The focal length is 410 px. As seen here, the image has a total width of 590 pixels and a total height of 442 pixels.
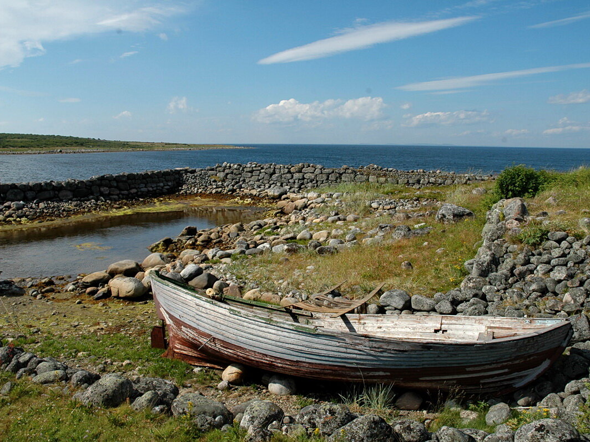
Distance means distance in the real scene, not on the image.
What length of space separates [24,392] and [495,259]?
8.51 meters

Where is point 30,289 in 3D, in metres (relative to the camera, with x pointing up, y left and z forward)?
(-1.84, 7.12, 11.26)

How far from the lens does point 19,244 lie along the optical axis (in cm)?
1615

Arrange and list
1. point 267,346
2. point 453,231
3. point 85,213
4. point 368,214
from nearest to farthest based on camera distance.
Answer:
1. point 267,346
2. point 453,231
3. point 368,214
4. point 85,213

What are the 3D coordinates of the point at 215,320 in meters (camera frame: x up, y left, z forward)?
(-1.58, 1.26, 6.59)

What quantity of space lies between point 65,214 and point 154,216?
4325 mm

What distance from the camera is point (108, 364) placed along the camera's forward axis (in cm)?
686

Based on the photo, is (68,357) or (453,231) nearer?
(68,357)

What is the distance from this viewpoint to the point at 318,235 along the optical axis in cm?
1373

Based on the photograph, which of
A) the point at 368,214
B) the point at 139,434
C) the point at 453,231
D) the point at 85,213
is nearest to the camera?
the point at 139,434

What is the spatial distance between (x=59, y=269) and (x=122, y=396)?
366 inches

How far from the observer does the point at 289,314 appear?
692 centimetres

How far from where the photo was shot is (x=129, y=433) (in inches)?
183

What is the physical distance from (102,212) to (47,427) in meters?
19.6

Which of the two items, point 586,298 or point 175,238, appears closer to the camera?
point 586,298

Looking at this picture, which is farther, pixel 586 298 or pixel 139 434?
pixel 586 298

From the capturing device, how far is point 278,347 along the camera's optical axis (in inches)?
238

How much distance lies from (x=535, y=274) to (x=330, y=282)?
4145mm

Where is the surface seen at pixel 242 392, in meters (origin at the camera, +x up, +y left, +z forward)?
(-2.59, 0.80, 6.27)

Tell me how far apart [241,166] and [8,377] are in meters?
25.3

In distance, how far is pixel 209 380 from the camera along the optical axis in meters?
6.67

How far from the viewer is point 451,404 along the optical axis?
18.0 feet

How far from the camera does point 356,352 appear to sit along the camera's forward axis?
18.4 ft
